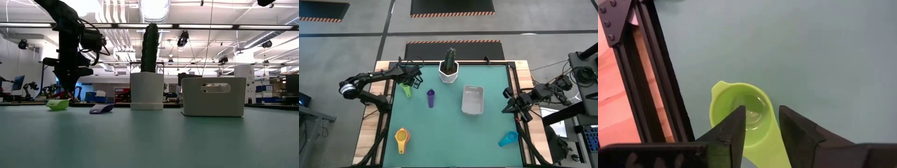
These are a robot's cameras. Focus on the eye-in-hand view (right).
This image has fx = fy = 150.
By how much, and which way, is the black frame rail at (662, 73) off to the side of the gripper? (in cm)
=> From here, 12.4cm to the left.
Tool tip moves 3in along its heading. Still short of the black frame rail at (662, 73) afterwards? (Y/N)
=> Y.
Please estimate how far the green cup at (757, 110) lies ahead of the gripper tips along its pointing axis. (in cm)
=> About 5.4cm, forward only.
